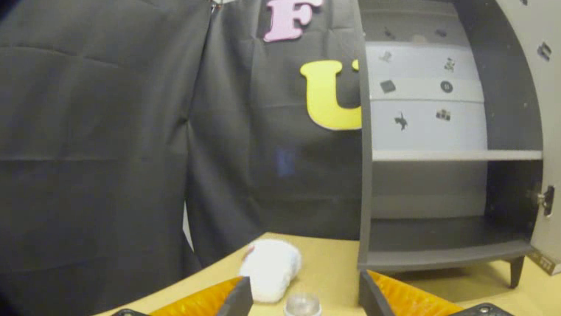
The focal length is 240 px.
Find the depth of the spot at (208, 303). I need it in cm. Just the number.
10.4
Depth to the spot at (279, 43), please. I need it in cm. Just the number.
98.5
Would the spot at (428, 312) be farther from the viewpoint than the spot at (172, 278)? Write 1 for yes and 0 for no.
0
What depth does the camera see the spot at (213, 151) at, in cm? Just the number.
106.0
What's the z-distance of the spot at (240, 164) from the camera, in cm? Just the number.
102.0
